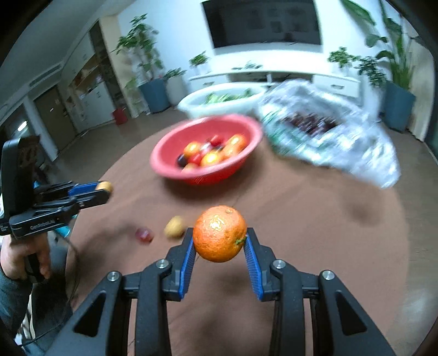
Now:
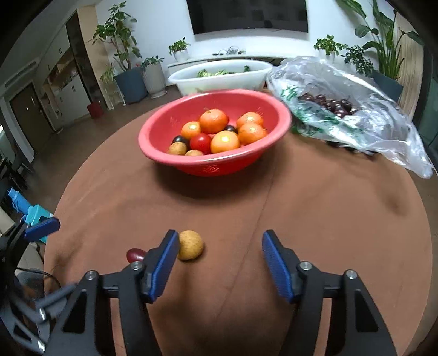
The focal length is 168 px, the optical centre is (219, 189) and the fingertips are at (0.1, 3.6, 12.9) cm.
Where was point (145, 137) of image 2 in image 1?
[156, 155]
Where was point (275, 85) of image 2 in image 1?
[259, 111]
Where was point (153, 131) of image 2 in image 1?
[163, 150]
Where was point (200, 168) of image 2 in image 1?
[190, 180]
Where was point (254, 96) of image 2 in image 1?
[240, 122]
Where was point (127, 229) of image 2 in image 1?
[139, 218]
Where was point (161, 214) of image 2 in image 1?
[163, 210]
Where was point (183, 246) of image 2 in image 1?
[169, 227]
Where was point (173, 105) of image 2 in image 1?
[180, 129]
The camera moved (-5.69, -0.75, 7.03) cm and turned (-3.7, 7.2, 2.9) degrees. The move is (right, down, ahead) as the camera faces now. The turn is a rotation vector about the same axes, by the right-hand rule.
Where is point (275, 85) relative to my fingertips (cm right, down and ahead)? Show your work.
In image 1: (259, 111)
Lens distortion: too large to triangulate
Depth: about 23.2 cm
Right of the camera: about 9.4 cm
Down from the camera: about -17.6 cm
From the fingertips = (right, down, depth) - fingertips = (9.4, -17.6, 23.2) - (0.1, 3.6, 12.9) = (9.3, -21.2, 10.3) cm
Would the fingertips close on that exact spot? no
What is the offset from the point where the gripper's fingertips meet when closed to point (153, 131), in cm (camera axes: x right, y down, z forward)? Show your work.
In image 1: (163, 150)
Lens distortion: significant, but it mostly cancels in the depth
Without the rotation = (163, 150) rotated by (3.7, -7.2, -2.9) degrees = (135, 140)
Disparity in x = 135 - 153 = -18 px
Pixels from centre = 135 - 219 = -84 px
Depth = (focal length * move right - pixels from centre * move ahead) / disparity = (168 * (-5.69) - (-84) * 7.03) / (-18) = (-955.92 - (-590.52)) / (-18) = -365.4 / (-18) = 20.3 cm
Right of the camera: about -8.8 cm
Down from the camera: about -7.8 cm
From the fingertips = (right, down, depth) - fingertips = (-8.8, -7.8, 20.3) - (0.1, 3.6, 12.9) = (-8.9, -11.4, 7.4) cm
Would the fingertips close on that exact spot? no
